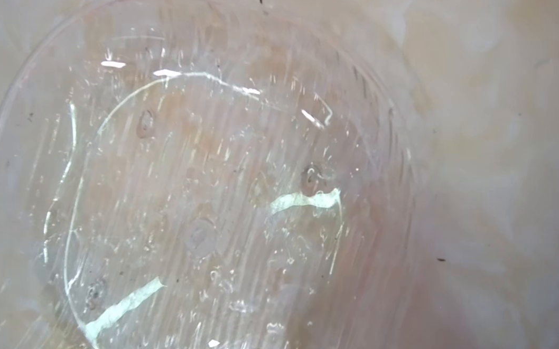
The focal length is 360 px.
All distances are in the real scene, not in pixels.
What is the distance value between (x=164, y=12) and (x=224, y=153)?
0.187 ft

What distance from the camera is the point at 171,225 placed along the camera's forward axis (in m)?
0.135

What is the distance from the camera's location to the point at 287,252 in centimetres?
12.2

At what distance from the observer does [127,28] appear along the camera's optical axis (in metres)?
0.150

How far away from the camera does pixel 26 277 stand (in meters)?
0.149

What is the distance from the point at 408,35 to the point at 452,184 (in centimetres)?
4.9

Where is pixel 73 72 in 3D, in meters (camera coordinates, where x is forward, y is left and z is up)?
(0.154, 0.081, 0.037)

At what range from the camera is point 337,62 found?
124mm

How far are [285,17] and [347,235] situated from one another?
2.97 inches

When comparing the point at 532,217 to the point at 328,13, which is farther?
the point at 328,13

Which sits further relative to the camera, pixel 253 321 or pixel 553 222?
pixel 253 321

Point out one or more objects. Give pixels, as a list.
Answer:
- clear glass plate [185,245]

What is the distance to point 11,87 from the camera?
0.162 m

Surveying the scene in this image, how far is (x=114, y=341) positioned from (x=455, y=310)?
123 mm

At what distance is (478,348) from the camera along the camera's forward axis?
101 millimetres

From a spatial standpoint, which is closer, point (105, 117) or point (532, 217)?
point (532, 217)

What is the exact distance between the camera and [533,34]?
10.8 centimetres

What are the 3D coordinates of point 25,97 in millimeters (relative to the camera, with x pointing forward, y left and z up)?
(159, 103, 28)
